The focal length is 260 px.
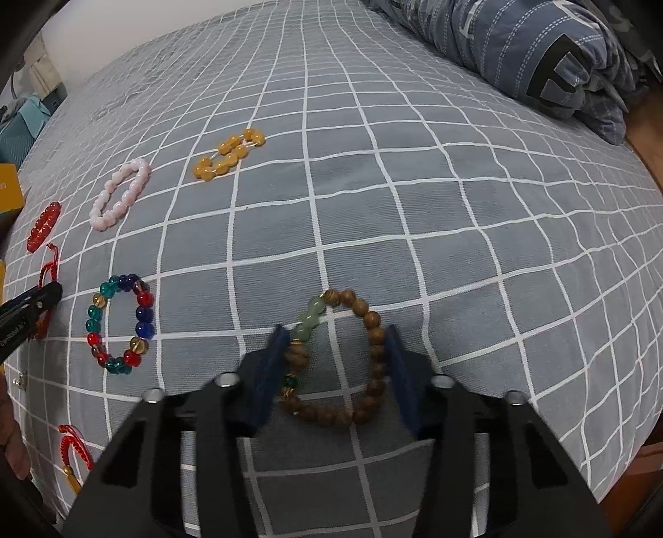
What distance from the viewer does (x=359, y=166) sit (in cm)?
15.8

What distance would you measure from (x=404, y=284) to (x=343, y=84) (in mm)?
242

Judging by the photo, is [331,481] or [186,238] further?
[186,238]

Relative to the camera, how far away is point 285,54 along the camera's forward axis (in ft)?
1.069

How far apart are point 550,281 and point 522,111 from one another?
271 millimetres

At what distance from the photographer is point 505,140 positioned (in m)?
0.174

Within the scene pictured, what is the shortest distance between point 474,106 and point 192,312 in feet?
1.023

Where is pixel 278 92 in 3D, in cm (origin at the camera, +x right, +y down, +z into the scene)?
(-6.7, -19.5, 22.7)

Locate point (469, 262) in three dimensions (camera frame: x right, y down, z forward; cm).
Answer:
(7.2, -0.4, 12.8)

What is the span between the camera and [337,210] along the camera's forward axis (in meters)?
0.143

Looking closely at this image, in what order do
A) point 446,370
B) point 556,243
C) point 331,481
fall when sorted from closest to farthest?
point 331,481 → point 446,370 → point 556,243

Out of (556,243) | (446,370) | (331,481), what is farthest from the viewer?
(556,243)

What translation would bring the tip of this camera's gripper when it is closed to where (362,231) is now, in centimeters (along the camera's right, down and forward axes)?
(1.2, -5.7, 0.8)

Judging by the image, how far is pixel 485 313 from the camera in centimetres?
11.5

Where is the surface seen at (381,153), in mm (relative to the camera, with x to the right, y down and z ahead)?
(30, -81, 164)

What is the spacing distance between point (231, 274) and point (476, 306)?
0.129 metres

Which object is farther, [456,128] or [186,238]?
[456,128]

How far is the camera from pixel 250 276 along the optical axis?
126 mm

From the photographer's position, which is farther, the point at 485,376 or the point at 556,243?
the point at 556,243

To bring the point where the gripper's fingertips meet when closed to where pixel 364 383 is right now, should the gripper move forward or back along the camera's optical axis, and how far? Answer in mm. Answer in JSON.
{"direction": "back", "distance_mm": 24}

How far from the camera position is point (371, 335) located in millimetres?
112

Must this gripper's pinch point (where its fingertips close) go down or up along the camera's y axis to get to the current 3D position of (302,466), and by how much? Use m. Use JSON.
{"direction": "down", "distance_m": 0.051}

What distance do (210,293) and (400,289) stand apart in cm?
9.8

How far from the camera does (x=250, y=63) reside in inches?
12.31

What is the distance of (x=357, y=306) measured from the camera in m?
0.118

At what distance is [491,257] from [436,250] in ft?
0.116

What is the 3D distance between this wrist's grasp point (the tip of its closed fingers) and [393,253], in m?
0.052
